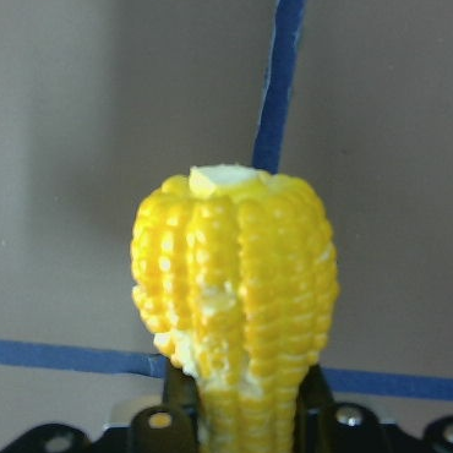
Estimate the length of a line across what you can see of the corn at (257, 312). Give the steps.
Actual size ≈ 4.4 cm
Edge pixels: (140, 312), (331, 312)
Apparent size = 331 - 140 = 191 px
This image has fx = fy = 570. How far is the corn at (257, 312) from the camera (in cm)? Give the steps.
Depth = focal length * actual size / apparent size = 570 * 4.4 / 191 = 13.1 cm
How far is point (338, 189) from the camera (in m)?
0.207
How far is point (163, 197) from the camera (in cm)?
13.5
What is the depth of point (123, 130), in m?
0.199
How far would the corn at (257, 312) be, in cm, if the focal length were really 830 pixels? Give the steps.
Depth = focal length * actual size / apparent size = 830 * 4.4 / 191 = 19.1 cm
